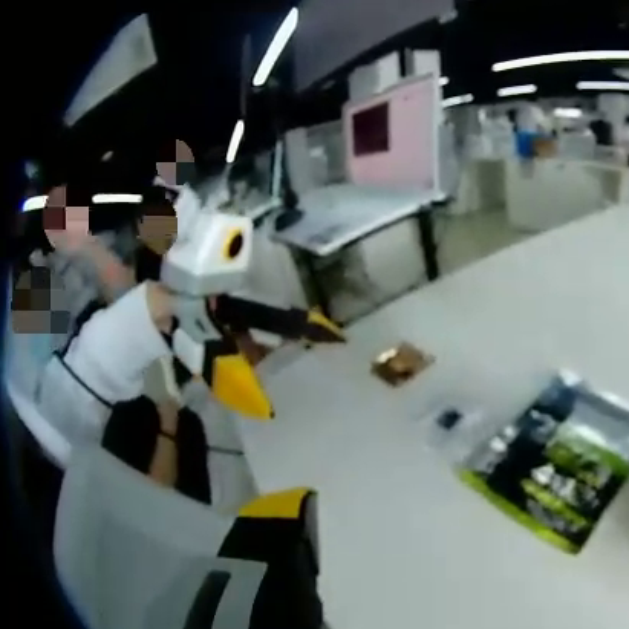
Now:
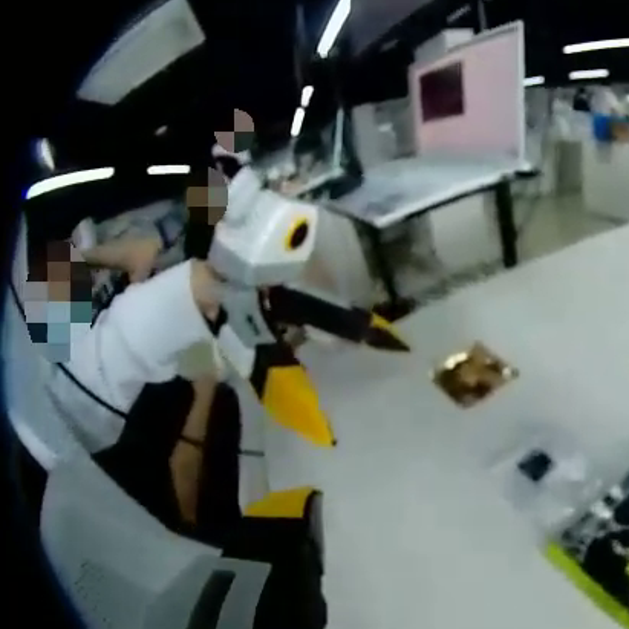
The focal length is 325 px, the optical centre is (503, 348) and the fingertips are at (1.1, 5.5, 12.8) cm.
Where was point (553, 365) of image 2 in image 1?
[462, 350]
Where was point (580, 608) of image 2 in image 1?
[487, 516]
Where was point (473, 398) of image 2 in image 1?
[400, 380]
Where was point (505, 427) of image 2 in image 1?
[426, 397]
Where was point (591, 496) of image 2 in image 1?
[489, 435]
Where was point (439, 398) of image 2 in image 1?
[373, 383]
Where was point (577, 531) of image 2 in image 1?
[481, 460]
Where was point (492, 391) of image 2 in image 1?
[415, 373]
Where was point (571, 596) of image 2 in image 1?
[480, 507]
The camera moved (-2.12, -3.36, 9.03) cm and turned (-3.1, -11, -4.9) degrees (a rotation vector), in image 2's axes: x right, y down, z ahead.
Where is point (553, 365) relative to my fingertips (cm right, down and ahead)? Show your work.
Match in image 1: (462, 350)
Lens distortion: small
With the camera's turn undone = (462, 350) rotated by (3.1, 11, 4.9) degrees = (525, 332)
Shift in y = 332 − 365 = -33 px
Pixels from centre = 332 − 348 = -16 px
Depth = (focal length × move down − pixels from centre × move ahead) ÷ shift = (325 × (-3.36) − (-16) × 9.03) ÷ (-33) = (-1092 − (-144.48)) ÷ (-33) = -947.52 ÷ (-33) = 28.7 cm
Right of the camera = (x − centre x) × depth ÷ focal length = (553 − 503) × 28.7 ÷ 325 = 4.4 cm
Down from the camera = (y − centre y) × depth ÷ focal length = (365 − 348) × 28.7 ÷ 325 = 1.5 cm
From the fingertips = (right, down, depth) − fingertips = (4.4, 1.5, 28.7) − (1.1, 5.5, 12.8) = (3.3, -4.0, 15.9) cm
Between the fingers? no
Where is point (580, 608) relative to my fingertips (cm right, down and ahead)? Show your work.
Match in image 1: (487, 516)
Lens distortion: too large to triangulate
Depth ≈ 13.7 cm
Right of the camera ≈ 4.4 cm
Down from the camera ≈ 14.8 cm
From the fingertips = (right, down, depth) − fingertips = (4.4, 14.8, 13.7) − (1.1, 5.5, 12.8) = (3.3, 9.3, 0.9) cm
Between the fingers? no
